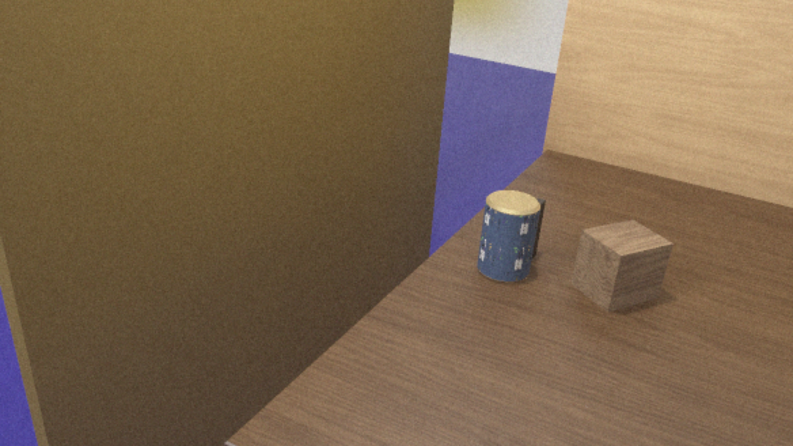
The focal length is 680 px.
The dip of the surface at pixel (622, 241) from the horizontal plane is 0°.
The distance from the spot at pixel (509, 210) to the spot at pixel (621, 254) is 5.9 inches.
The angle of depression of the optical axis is 26°.
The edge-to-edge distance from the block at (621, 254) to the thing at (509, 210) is 2.3 inches.
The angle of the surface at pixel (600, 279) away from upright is 0°.
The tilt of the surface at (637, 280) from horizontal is 90°.
